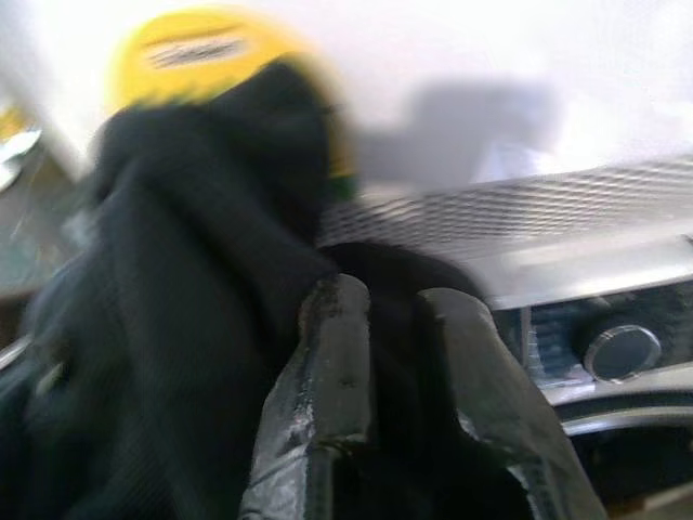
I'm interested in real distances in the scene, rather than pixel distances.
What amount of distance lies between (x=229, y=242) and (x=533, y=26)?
0.391ft

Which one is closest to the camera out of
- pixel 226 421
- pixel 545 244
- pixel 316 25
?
pixel 226 421

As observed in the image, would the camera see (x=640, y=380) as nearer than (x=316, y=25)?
No

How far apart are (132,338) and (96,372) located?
0.015 m

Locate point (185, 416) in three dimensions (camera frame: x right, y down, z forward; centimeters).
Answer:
(-2.7, 2.7, 7.4)

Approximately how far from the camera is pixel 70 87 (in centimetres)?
14.2

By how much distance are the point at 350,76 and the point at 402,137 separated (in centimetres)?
3.4

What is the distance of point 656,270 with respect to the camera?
28.2 centimetres

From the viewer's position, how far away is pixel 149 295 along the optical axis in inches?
3.10

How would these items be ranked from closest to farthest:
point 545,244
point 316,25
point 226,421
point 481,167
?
point 226,421, point 316,25, point 481,167, point 545,244

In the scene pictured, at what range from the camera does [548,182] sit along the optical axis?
20.1 centimetres

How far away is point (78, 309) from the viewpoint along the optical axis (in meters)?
0.088

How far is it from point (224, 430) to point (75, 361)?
0.037 meters

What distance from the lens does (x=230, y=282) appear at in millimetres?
84

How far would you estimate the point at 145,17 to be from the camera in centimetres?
12.4

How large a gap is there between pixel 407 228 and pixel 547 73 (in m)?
0.092

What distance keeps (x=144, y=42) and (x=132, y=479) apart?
117 millimetres

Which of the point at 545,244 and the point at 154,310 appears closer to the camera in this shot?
the point at 154,310

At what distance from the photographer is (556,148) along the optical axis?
18.0 centimetres

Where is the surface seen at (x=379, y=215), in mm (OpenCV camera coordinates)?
(15, -20, 206)

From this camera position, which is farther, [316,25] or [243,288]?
[316,25]

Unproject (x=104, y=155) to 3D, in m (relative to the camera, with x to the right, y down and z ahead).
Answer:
(-0.051, -0.021, 0.092)

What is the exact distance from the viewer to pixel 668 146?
18.7 centimetres
